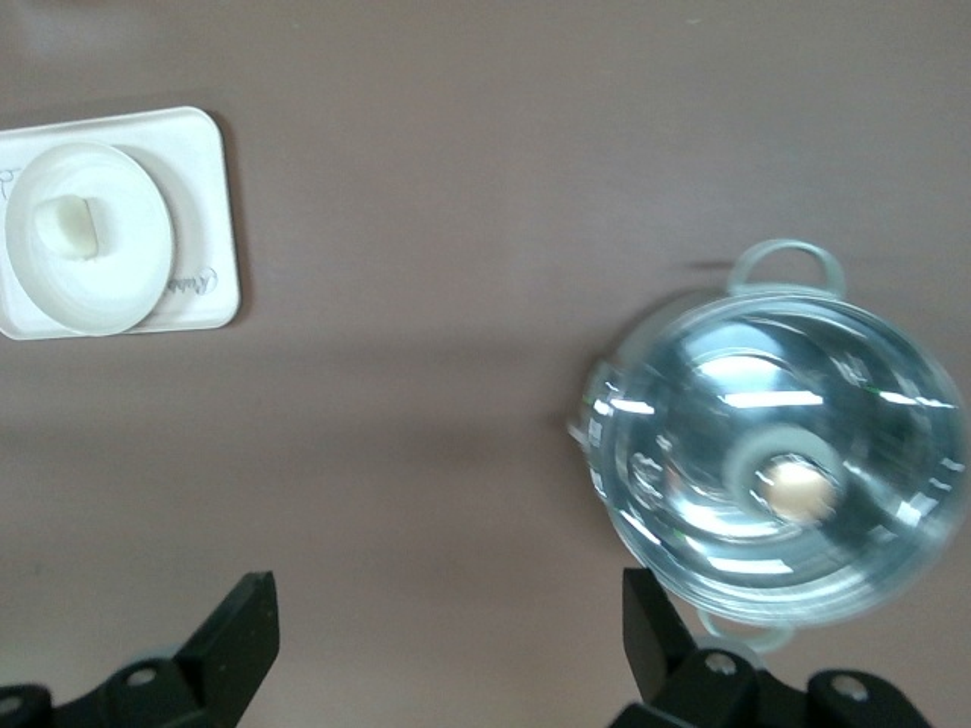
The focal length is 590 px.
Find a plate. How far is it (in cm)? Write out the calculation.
Pixel: (131, 273)
Edge pixels: (89, 143), (89, 334)
Size in pixels = 334 − 143 = 191 px
True size ≈ 19.8 cm
Depth = focal length × true size ÷ size in pixels = 590 × 19.8 ÷ 191 = 61.2 cm
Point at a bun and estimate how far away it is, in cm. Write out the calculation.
Pixel: (73, 223)
Edge pixels: (57, 197), (75, 258)
Size in pixels = √((75 − 57)² + (258 − 197)²) = 64 px
True size ≈ 6.2 cm
Depth = focal length × true size ÷ size in pixels = 590 × 6.2 ÷ 64 = 57.2 cm
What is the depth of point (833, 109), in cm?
49.0
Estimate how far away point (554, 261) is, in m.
0.55
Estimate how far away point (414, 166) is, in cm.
55.8
